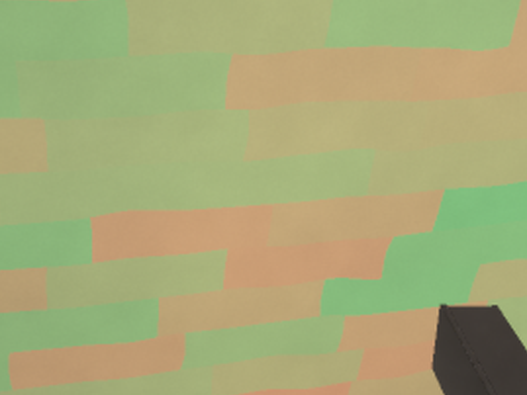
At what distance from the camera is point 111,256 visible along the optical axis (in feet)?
0.608

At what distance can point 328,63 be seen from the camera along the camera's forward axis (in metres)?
0.171

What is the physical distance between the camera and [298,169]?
186 mm

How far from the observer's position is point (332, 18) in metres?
0.165

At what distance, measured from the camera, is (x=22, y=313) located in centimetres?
18.8

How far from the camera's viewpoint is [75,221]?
0.177 m
